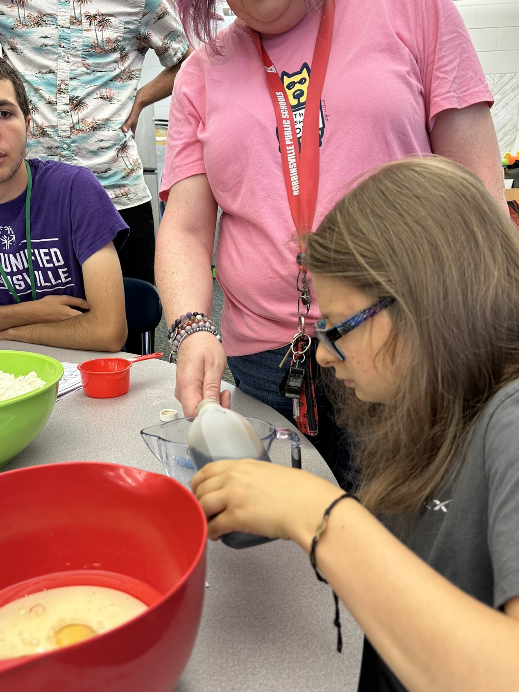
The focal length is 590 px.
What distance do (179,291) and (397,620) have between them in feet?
2.41

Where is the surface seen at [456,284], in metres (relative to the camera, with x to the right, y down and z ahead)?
(0.21, -0.06, 0.63)

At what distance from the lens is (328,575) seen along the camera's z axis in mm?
505

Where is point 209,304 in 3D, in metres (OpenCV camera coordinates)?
(-0.09, -0.08, 1.08)

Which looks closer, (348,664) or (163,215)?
(348,664)

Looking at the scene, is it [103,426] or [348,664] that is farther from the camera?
[103,426]

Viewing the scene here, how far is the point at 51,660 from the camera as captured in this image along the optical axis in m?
0.32

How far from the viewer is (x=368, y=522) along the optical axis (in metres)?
0.50

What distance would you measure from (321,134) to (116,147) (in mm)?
1470

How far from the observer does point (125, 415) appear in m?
1.03

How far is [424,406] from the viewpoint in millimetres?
648

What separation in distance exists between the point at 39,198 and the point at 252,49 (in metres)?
0.87

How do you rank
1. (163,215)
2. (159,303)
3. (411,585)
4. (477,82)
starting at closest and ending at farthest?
(411,585) → (477,82) → (163,215) → (159,303)

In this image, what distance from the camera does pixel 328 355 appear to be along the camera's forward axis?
725 mm

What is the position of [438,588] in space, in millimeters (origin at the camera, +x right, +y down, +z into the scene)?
(138, 187, 452)

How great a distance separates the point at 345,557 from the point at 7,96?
1.67 metres

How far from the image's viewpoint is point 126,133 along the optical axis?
2.29 metres

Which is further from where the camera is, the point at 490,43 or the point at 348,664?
the point at 490,43

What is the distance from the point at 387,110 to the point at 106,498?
0.71m

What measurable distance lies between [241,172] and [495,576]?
0.77m

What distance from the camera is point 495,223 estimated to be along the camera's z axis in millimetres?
664

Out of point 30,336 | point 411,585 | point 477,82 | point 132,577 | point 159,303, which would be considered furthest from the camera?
point 159,303

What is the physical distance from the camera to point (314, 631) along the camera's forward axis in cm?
55
